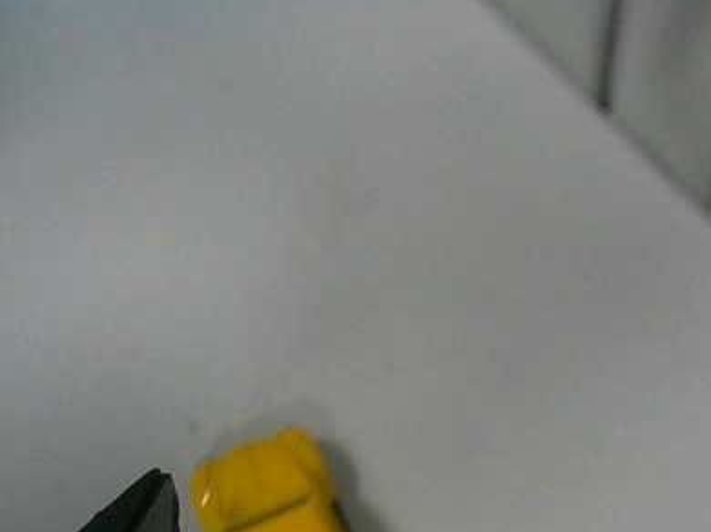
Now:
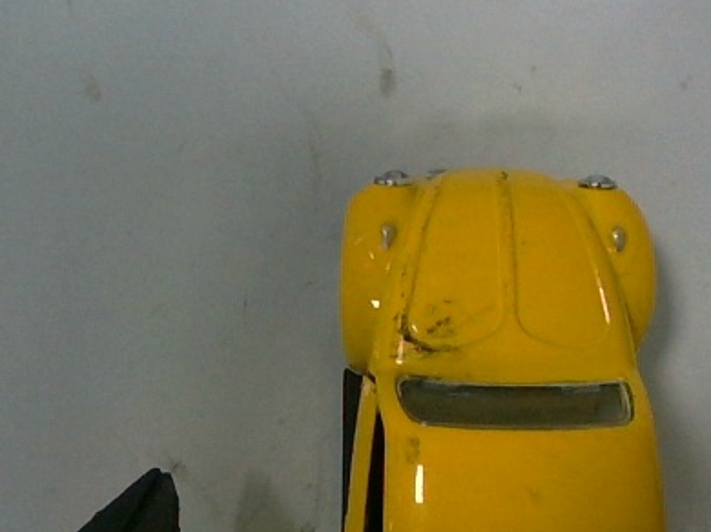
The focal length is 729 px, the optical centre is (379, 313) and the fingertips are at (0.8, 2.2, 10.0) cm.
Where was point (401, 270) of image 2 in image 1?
[214, 491]
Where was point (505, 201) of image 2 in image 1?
[248, 452]
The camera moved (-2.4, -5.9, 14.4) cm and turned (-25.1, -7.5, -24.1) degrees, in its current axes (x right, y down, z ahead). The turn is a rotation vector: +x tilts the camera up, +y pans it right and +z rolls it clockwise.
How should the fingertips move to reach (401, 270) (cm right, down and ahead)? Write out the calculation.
Same point in image 1: (214, 491)
Lens distortion: small
Without the rotation = (214, 491) rotated by (25.1, 7.5, 24.1) degrees = (320, 112)
Disparity in y = 112 - 270 = -158 px
Pixels from centre = 112 - 313 = -201 px
Depth = (focal length * move down - pixels from centre * move ahead) / disparity = (729 * (-5.9) - (-201) * 14.4) / (-158) = (-4301.1 - (-2894.4)) / (-158) = -1406.7 / (-158) = 8.9 cm
Right of the camera = (x - centre x) * depth / focal length = (401 - 379) * 8.9 / 729 = 0.3 cm
Down from the camera = (y - centre y) * depth / focal length = (270 - 313) * 8.9 / 729 = -0.5 cm
Offset = (right, down, depth) - fingertips = (0.3, -0.5, 8.9) - (0.8, 2.2, 10.0) = (-0.5, -2.7, -1.1) cm
Would closing now pinch that exact spot? no
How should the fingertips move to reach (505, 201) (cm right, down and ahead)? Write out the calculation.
Same point in image 1: (248, 452)
Lens distortion: small
Without the rotation = (248, 452) rotated by (25.1, 7.5, 24.1) degrees = (364, 89)
Disparity in x = 364 - 505 = -141 px
Pixels from centre = 364 - 379 = -15 px
Depth = (focal length * move right - pixels from centre * move ahead) / disparity = (729 * (-2.4) - (-15) * 14.4) / (-141) = (-1749.6 - (-216)) / (-141) = -1533.6 / (-141) = 10.9 cm
Right of the camera = (x - centre x) * depth / focal length = (505 - 379) * 10.9 / 729 = 1.9 cm
Down from the camera = (y - centre y) * depth / focal length = (201 - 313) * 10.9 / 729 = -1.7 cm
Offset = (right, down, depth) - fingertips = (1.9, -1.7, 10.9) - (0.8, 2.2, 10.0) = (1.1, -3.9, 0.9) cm
Would closing now pinch that exact spot? no
